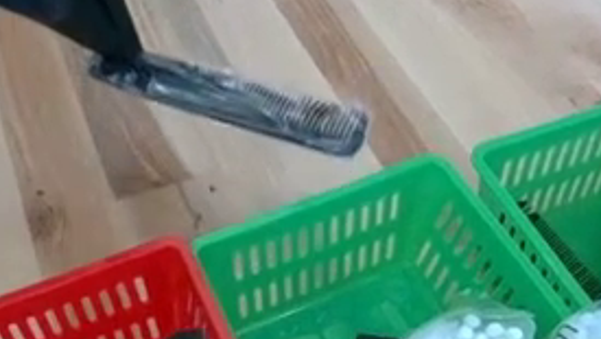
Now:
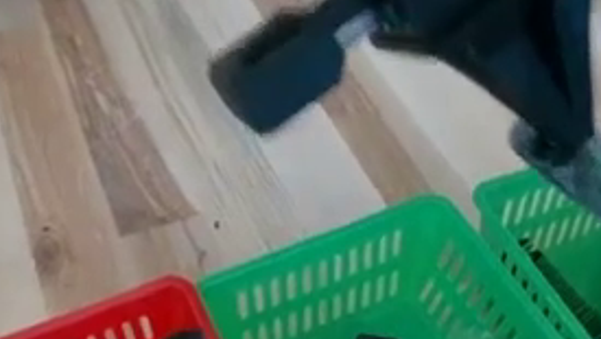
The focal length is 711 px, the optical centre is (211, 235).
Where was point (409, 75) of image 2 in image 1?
[407, 40]
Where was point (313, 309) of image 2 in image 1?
[309, 272]
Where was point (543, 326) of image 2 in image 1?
[541, 287]
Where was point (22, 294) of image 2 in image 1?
[16, 256]
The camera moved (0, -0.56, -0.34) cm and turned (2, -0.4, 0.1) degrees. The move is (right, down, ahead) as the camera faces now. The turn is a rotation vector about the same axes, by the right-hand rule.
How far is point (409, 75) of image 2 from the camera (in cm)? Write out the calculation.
Match in image 1: (407, 40)
Lens distortion: small
Corrected for the turn = (407, 40) rotated by (-2, 0.4, -0.1) degrees = (410, 66)
Parallax in y = 66 − 75 = -9 px, too small to triangulate
Depth by eye ≈ 41.6 cm
